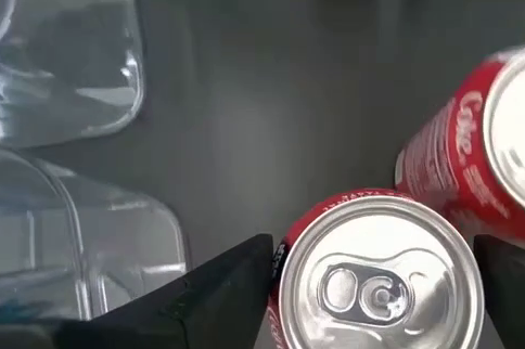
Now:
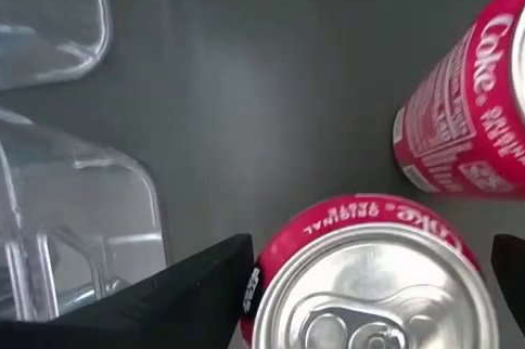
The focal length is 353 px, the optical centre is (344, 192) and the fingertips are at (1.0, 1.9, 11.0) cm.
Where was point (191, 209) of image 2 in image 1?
[212, 244]
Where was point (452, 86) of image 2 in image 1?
[440, 144]
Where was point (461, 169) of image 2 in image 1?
[452, 212]
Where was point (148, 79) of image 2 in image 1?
[176, 132]
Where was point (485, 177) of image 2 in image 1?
[471, 220]
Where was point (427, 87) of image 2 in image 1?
[421, 140]
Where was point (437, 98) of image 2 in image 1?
[429, 152]
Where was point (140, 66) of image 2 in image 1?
[170, 121]
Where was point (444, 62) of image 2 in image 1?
[432, 122]
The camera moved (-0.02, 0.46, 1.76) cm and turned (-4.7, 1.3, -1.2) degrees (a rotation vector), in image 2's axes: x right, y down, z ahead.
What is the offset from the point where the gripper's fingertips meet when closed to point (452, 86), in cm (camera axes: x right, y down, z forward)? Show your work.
Same point in image 1: (440, 144)
Lens distortion: small
With the camera's turn undone = (440, 144) rotated by (4.7, -1.3, 1.2) degrees = (434, 116)
Disparity in y = 116 - 86 = 30 px
Pixels from centre = 116 - 192 = -76 px
Depth = (focal length * move down - pixels from centre * move ahead) / disparity = (353 * 0.46 - (-76) * 1.76) / 30 = (162.38 - (-133.76)) / 30 = 296.14 / 30 = 9.9 cm
Right of the camera = (x - centre x) * depth / focal length = (452 - 344) * 9.9 / 353 = 3.0 cm
Down from the camera = (y - centre y) * depth / focal length = (86 - 192) * 9.9 / 353 = -3.0 cm
From the fingertips = (right, down, depth) - fingertips = (3.0, -3.0, 9.9) - (1.0, 1.9, 11.0) = (2.0, -4.9, -1.1) cm
Between the fingers? no
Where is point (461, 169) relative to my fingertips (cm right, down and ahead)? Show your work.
Same point in image 1: (452, 212)
Lens distortion: small
With the camera's turn undone = (452, 212) rotated by (4.7, -1.3, 1.2) degrees = (443, 185)
Disparity in x = 443 - 461 = -18 px
Pixels from centre = 443 - 344 = 99 px
Depth = (focal length * move right - pixels from centre * move ahead) / disparity = (353 * (-0.02) - 99 * 1.76) / (-18) = (-7.06 - 174.24) / (-18) = -181.3 / (-18) = 10.1 cm
Right of the camera = (x - centre x) * depth / focal length = (461 - 344) * 10.1 / 353 = 3.3 cm
Down from the camera = (y - centre y) * depth / focal length = (169 - 192) * 10.1 / 353 = -0.7 cm
From the fingertips = (right, down, depth) - fingertips = (3.3, -0.7, 10.1) - (1.0, 1.9, 11.0) = (2.3, -2.6, -0.9) cm
Between the fingers? no
